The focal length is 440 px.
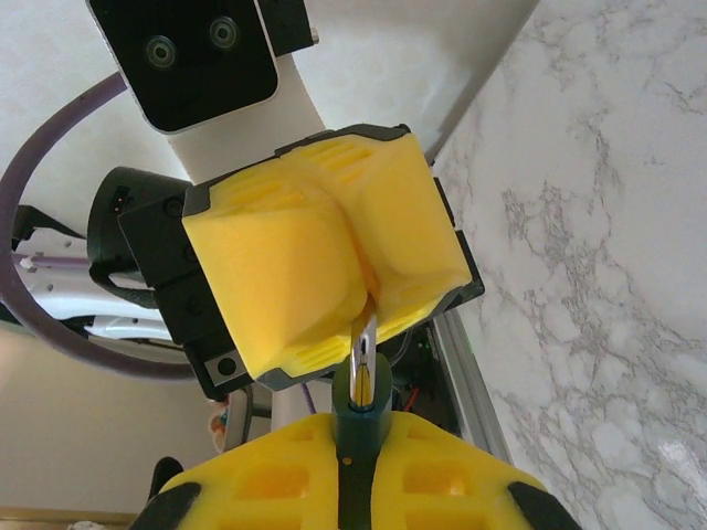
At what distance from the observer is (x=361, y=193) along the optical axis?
65mm

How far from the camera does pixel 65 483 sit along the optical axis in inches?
96.34

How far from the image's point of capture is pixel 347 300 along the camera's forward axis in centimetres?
6.4

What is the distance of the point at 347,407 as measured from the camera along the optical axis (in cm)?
7.5

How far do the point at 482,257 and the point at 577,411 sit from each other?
183 mm

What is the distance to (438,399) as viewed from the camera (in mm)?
448

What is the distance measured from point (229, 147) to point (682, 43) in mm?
338

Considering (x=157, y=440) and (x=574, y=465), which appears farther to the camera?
(x=157, y=440)

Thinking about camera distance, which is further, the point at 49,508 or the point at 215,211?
the point at 49,508

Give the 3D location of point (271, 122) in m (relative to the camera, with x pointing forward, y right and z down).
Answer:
(0.137, -0.026, -0.046)

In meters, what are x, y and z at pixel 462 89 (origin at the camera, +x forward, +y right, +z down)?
(0.607, 0.153, -0.251)

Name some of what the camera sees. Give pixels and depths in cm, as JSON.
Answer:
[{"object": "dark green padlock", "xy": [359, 425], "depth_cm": 7.3}, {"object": "shiny metal key", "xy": [363, 356], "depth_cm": 7.1}]

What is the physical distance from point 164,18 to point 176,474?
1.671 meters

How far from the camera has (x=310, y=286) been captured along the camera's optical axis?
0.219 feet

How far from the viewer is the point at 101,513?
2.377m

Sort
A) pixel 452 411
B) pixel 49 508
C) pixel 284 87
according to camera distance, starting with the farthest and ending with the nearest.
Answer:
pixel 49 508 > pixel 452 411 > pixel 284 87

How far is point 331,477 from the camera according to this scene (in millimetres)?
65

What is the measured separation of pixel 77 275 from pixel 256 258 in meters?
0.305
